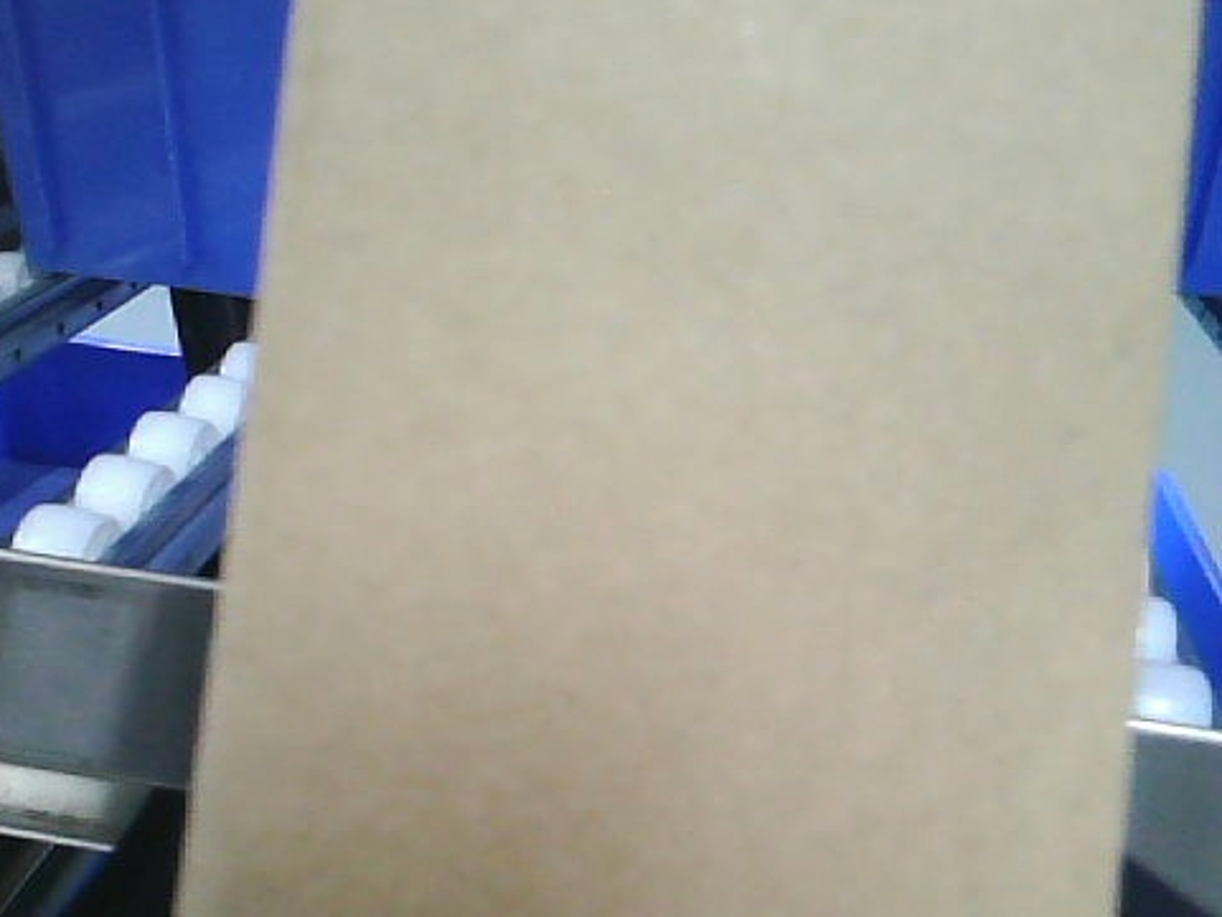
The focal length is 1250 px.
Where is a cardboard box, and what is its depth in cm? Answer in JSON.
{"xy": [699, 570], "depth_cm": 7.6}
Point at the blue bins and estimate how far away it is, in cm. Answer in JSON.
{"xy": [118, 110], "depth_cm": 53.4}
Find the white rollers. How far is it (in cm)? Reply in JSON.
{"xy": [118, 491], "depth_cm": 42.1}
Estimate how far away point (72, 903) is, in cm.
8.5
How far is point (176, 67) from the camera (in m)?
0.52
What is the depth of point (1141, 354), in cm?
7.6
